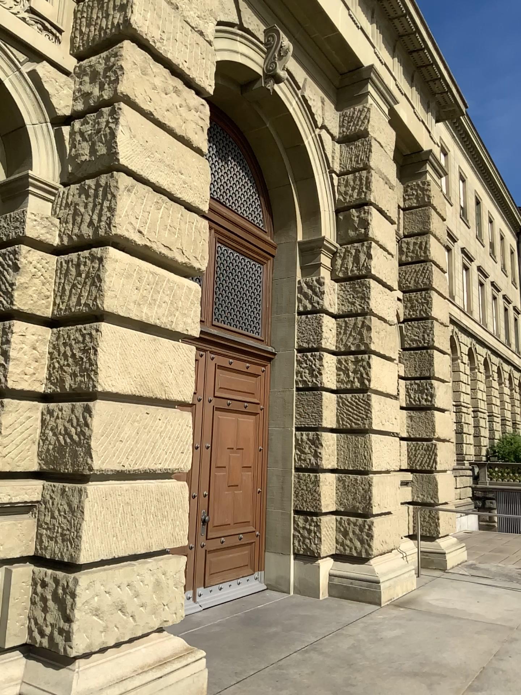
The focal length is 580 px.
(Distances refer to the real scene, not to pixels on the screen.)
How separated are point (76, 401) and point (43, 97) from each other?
2171mm

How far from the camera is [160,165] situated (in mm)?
4160

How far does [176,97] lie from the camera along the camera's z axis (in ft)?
14.6

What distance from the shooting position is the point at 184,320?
4281 mm

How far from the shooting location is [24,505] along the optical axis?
359 cm

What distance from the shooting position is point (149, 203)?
13.3 feet

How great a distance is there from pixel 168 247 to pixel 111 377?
1.04m

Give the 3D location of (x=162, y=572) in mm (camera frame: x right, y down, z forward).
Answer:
(-646, 1557, 3869)

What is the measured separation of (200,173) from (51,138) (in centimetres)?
113

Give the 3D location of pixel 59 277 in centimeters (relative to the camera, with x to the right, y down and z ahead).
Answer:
(-134, -42, 389)

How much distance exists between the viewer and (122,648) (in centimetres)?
356

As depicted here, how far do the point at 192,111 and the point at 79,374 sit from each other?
2.31 metres

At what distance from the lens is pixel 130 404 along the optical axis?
3832mm

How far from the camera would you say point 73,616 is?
11.0ft

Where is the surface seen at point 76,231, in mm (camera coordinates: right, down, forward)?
(-1261, -751, 3975)

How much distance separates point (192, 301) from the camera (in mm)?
4395

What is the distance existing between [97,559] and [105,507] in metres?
0.30
